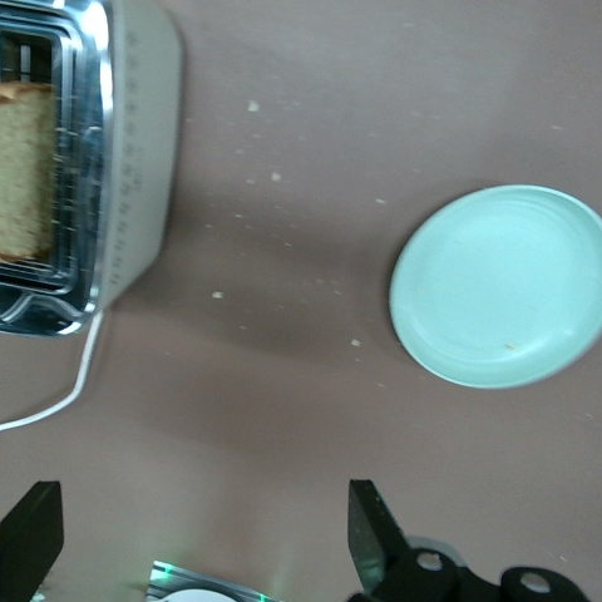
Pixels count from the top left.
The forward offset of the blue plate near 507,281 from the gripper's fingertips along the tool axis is 29.9 cm.
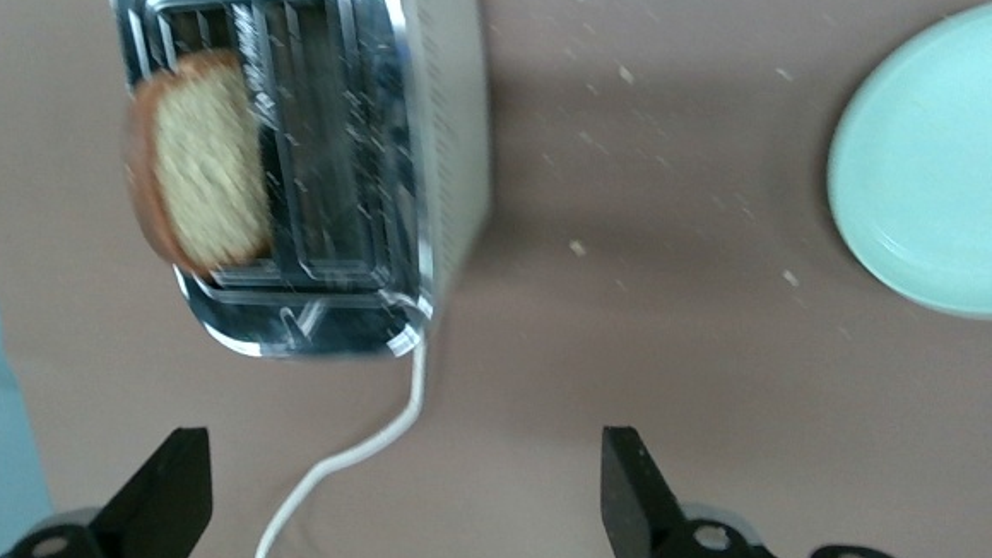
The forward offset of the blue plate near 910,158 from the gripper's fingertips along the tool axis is 26.1 cm.
